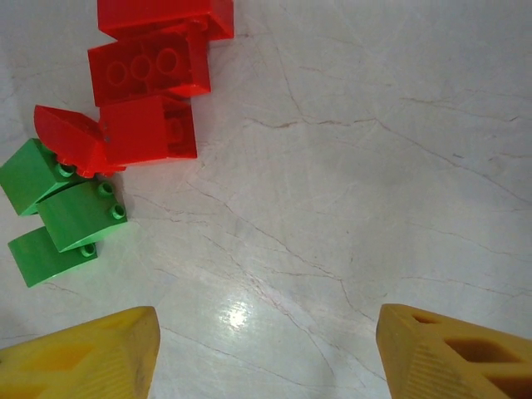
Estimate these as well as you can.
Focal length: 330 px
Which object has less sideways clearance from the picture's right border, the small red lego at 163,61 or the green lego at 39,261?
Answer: the small red lego
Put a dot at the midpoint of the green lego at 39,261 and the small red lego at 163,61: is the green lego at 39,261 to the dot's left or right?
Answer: left
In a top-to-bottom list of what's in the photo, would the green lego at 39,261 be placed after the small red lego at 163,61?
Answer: yes
